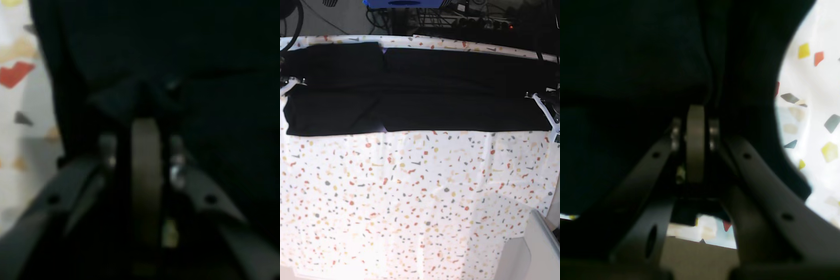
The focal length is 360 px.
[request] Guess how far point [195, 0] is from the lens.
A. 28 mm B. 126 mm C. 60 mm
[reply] B
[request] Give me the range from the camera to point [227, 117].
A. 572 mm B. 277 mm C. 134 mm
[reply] C
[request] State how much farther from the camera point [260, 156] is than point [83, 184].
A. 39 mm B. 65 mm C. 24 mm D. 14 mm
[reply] A
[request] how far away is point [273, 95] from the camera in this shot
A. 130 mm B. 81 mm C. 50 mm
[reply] A
